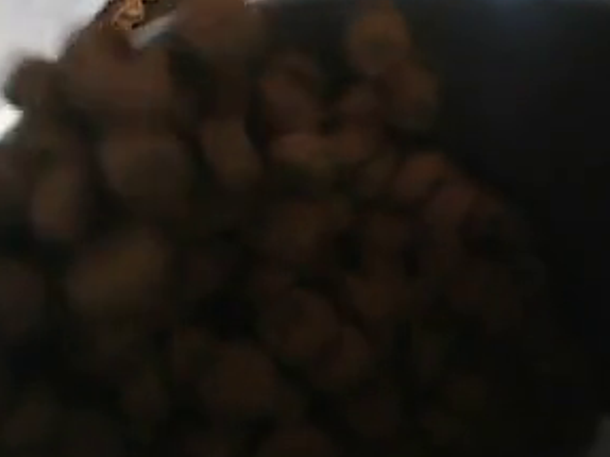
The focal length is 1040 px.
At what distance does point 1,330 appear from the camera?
9.5 cm

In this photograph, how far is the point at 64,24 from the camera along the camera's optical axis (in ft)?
0.40

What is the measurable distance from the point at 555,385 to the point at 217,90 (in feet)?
0.15

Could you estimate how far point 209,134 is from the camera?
4.30 inches

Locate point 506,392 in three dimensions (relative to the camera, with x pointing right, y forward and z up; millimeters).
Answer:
(19, 97, -15)

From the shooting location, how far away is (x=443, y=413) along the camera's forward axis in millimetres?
99

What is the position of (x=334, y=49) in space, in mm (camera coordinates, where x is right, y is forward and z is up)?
(3, 115, 20)

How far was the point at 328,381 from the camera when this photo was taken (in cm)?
10.6

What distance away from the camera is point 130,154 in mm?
103

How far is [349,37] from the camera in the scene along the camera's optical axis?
0.11m

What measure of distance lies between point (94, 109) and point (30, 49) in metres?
0.02

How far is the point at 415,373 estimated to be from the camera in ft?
0.33

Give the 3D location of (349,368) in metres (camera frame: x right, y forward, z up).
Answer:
(0.005, 0.107, -0.014)

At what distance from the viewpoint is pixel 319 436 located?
89mm
